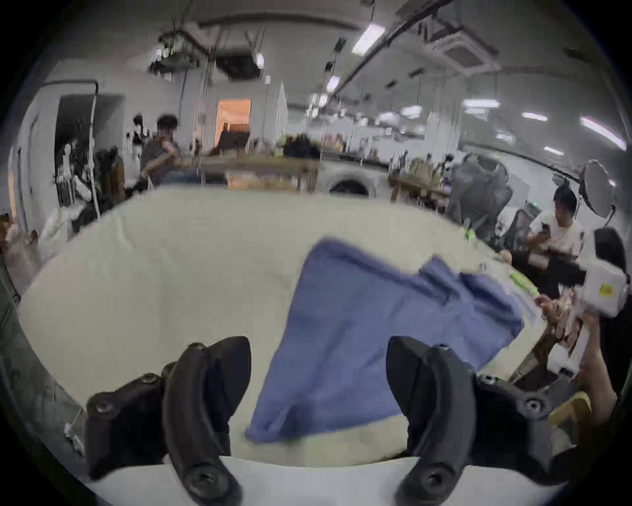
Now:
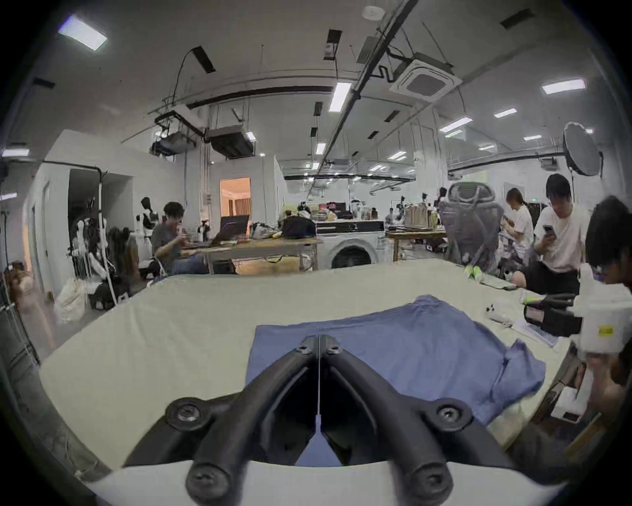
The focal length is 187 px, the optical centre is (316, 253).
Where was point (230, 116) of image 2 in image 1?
[242, 39]
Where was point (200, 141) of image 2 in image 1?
[204, 60]
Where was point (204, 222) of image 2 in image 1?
[197, 141]
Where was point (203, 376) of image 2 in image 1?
[196, 279]
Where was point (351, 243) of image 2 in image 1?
[352, 177]
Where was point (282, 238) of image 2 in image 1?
[283, 158]
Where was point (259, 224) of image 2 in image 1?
[260, 141]
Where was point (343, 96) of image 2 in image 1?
[371, 41]
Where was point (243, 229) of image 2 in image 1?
[242, 145]
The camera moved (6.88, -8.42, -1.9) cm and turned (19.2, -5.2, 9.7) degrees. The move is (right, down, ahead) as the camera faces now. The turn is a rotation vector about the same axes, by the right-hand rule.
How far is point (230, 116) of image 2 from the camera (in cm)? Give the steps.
In image 1: (242, 39)
Lens distortion: too large to triangulate
Estimated depth ≈ 544.5 cm
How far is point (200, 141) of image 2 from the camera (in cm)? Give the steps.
In image 1: (204, 60)
Lens distortion: too large to triangulate
Estimated depth ≈ 465.2 cm
